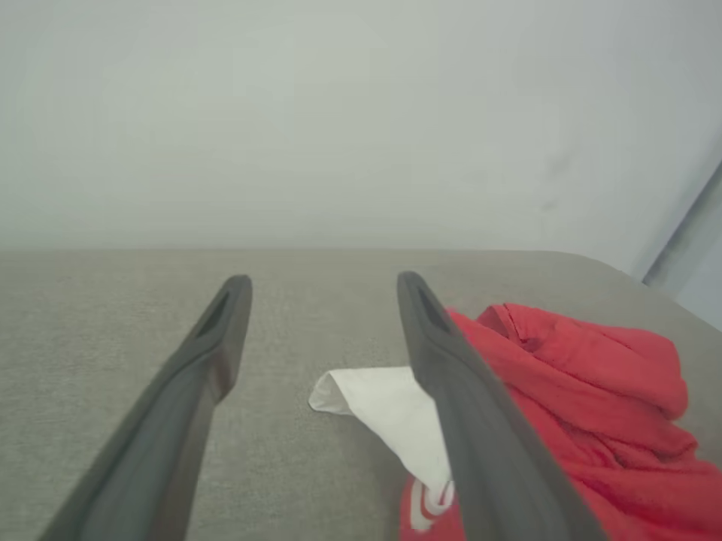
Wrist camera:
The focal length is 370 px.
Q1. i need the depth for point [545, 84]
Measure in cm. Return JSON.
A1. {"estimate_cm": 64.2}

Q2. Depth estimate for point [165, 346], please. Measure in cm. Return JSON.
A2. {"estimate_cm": 25.5}

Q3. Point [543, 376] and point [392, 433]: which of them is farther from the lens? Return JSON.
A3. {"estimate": "point [543, 376]"}

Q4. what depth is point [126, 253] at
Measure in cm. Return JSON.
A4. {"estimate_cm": 36.0}

